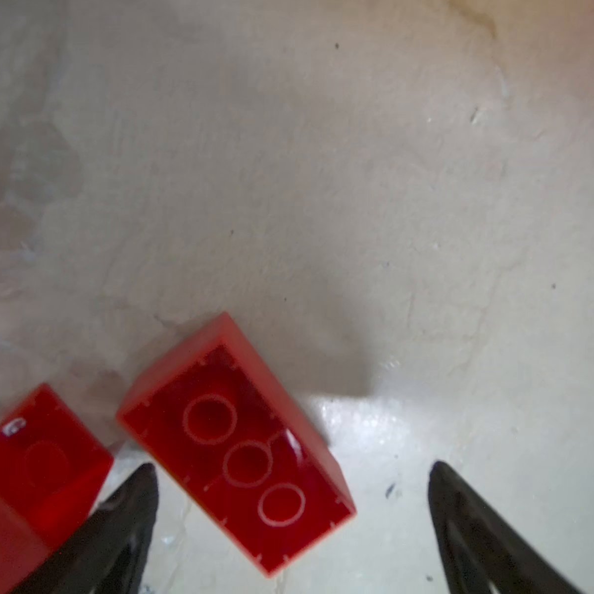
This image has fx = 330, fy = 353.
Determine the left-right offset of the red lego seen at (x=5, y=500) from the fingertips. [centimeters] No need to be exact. left 6 cm
